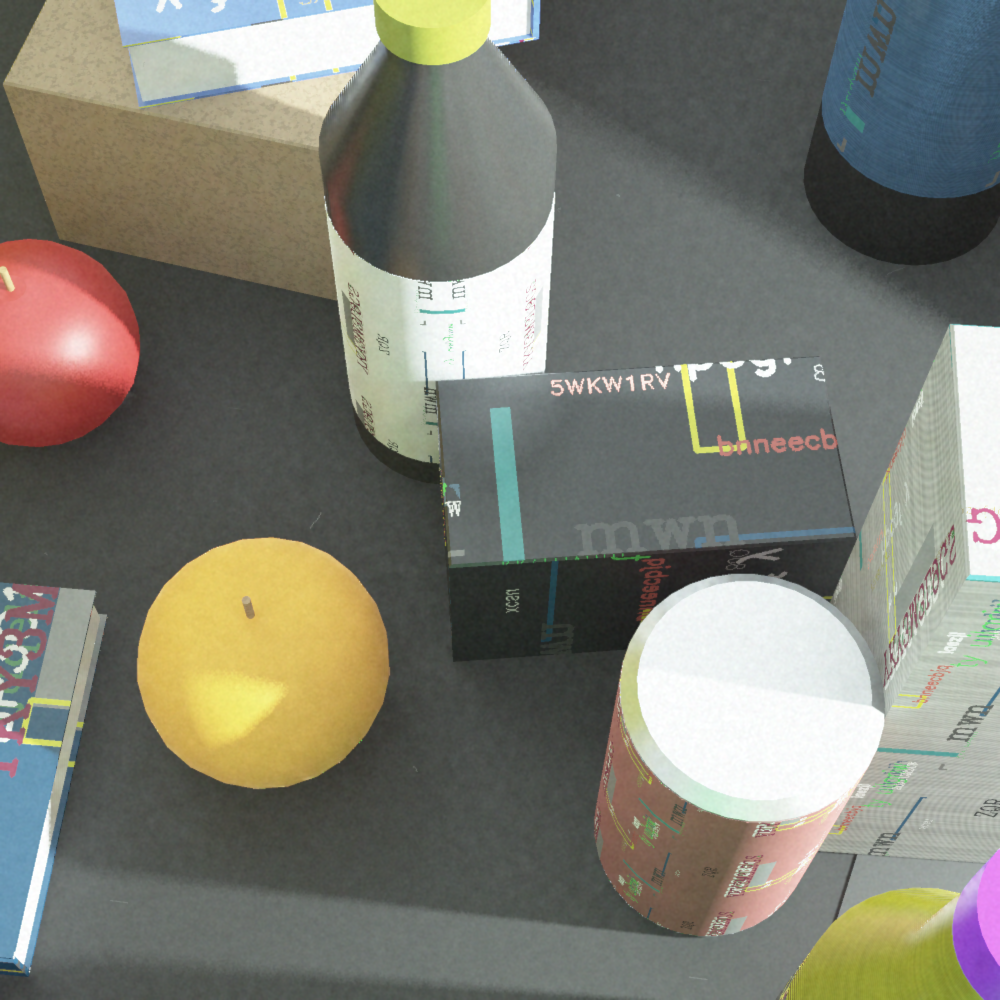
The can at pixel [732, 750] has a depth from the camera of 412 mm.
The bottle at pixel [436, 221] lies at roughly 459 mm from the camera.
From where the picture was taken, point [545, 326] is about 545 mm away.
